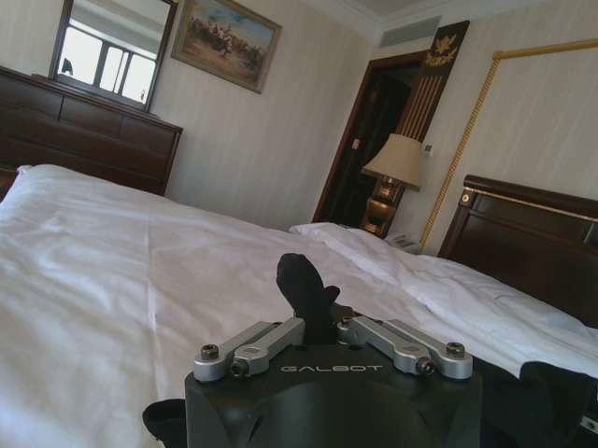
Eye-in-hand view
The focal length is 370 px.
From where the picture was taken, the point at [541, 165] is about 1.96 m away.
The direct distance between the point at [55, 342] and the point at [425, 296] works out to 1.01 m.
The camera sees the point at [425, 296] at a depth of 1.17 m.
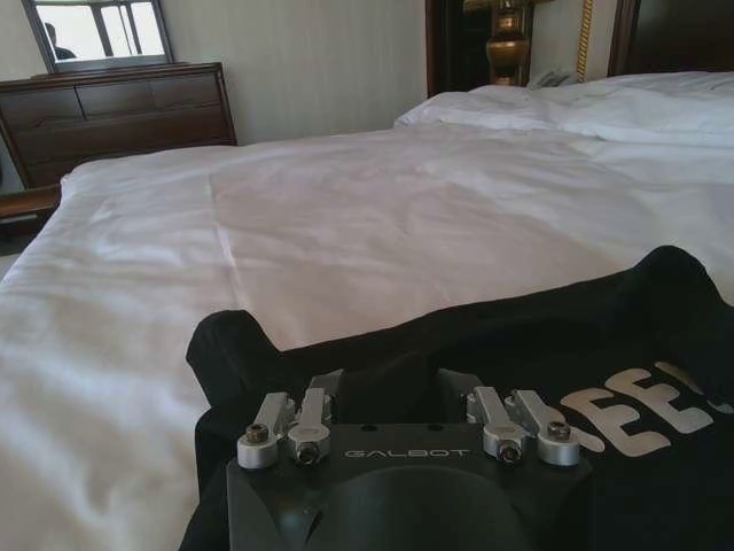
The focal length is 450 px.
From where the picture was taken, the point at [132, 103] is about 2.45 m away.
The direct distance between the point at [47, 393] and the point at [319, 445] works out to 0.32 m.
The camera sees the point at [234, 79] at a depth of 3.03 m.
